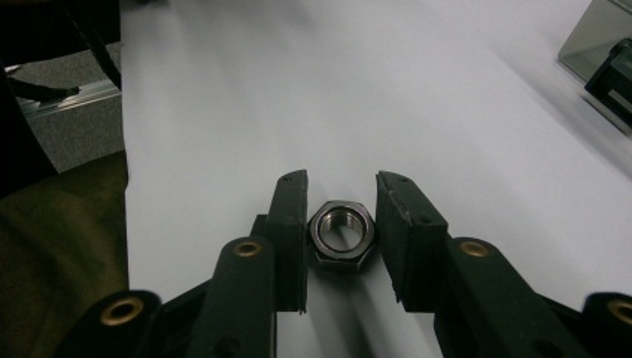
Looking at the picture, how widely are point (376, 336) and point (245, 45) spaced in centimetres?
15.4

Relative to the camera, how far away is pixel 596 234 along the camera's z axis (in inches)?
4.26

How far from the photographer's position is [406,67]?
158 mm

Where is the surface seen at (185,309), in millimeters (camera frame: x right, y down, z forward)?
(-26, 26, 64)

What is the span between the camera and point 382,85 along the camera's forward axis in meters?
0.152

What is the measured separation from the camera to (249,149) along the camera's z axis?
0.449ft

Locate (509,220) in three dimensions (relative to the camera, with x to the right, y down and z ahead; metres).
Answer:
(0.068, 0.015, 0.113)

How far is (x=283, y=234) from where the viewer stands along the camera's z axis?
0.233 ft

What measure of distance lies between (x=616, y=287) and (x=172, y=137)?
17.0cm

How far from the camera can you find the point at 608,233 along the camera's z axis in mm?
108

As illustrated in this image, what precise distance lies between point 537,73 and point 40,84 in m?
1.492

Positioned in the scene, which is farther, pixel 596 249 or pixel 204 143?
pixel 204 143

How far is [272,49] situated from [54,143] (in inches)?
45.00

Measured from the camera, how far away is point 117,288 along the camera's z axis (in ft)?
0.472

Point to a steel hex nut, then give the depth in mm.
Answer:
(342, 230), 97 mm

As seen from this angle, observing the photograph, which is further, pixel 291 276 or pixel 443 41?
pixel 443 41

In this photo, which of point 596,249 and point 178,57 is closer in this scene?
point 596,249

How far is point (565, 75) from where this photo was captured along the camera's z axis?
14.9 centimetres
